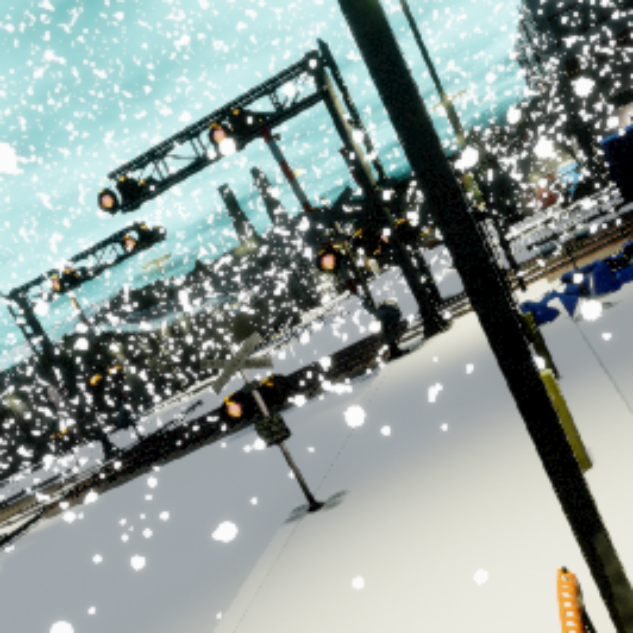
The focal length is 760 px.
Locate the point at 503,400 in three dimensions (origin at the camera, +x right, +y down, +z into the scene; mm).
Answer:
(3132, 1449, 12409)

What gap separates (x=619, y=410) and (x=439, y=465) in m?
2.68

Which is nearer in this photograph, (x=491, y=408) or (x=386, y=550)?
(x=386, y=550)

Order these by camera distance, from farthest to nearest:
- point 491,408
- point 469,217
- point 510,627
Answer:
point 491,408, point 510,627, point 469,217

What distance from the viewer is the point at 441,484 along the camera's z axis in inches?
385

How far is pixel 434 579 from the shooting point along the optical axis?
278 inches

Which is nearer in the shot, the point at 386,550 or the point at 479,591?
the point at 479,591

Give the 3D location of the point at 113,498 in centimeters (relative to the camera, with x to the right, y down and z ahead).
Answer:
(-679, 627, 2563)

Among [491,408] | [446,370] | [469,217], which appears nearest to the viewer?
[469,217]

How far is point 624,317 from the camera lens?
14.7 m

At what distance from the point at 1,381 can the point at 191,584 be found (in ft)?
195

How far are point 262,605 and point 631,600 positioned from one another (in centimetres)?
548

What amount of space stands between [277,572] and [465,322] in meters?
15.3

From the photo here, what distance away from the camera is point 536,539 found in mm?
6856

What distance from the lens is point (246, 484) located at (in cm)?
1732

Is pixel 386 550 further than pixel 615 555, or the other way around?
pixel 386 550

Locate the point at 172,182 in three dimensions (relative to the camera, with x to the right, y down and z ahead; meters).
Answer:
(-4.42, -3.95, 25.91)

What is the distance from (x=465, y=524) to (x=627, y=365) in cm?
493

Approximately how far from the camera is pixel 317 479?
43.3ft

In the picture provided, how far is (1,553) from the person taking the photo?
85.0 ft

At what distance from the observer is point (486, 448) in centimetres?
1033

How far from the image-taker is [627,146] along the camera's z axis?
22064 millimetres

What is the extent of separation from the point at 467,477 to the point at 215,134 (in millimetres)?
17009
